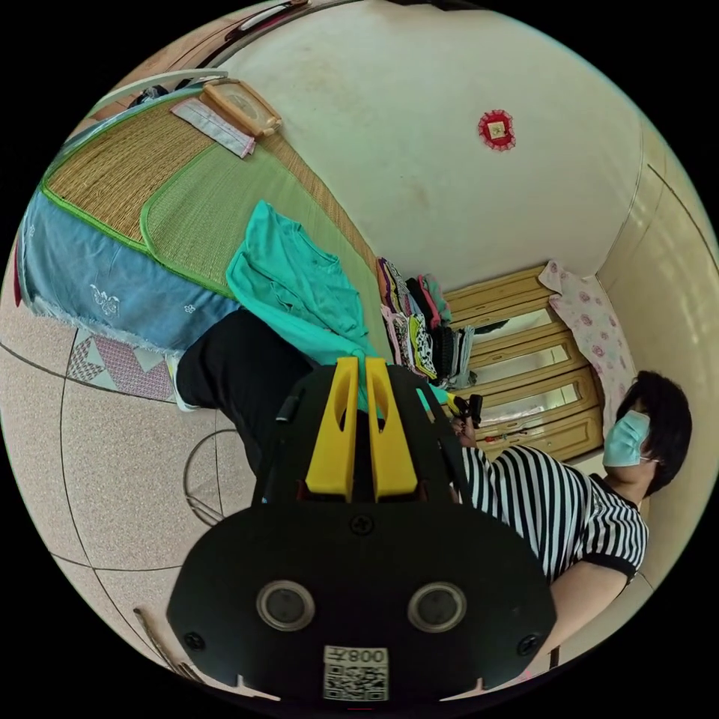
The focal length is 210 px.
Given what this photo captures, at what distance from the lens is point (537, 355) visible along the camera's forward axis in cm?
160.1

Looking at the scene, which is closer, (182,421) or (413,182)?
(182,421)

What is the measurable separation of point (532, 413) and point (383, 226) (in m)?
2.012

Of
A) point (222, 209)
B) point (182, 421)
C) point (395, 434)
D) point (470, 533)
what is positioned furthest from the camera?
point (182, 421)

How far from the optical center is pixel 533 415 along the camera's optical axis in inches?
58.74

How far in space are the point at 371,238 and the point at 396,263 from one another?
13.96 inches

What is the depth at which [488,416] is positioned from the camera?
171.0 centimetres

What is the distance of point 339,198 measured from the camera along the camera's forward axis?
3.603 ft

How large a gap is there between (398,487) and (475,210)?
1855 mm

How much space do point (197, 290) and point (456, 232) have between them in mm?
1790

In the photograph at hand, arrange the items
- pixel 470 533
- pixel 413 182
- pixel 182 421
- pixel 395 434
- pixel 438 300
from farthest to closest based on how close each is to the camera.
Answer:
pixel 438 300 > pixel 413 182 > pixel 182 421 > pixel 395 434 > pixel 470 533

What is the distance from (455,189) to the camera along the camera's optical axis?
3.410ft

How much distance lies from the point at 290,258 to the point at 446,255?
1589 mm

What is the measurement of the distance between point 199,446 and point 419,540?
101.1 cm

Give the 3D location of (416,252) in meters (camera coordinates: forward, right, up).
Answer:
(1.599, 0.451, 0.963)

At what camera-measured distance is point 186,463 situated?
0.621 meters

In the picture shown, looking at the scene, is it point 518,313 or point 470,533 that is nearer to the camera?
point 470,533

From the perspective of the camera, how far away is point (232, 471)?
799 mm

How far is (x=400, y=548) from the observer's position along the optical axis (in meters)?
0.041

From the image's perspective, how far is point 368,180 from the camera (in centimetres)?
99.8

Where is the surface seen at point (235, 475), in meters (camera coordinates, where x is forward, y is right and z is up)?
(0.805, -0.598, -0.516)

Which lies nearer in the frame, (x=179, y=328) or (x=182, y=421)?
(x=179, y=328)

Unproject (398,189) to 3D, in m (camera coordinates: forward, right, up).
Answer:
(1.069, 0.233, 1.137)
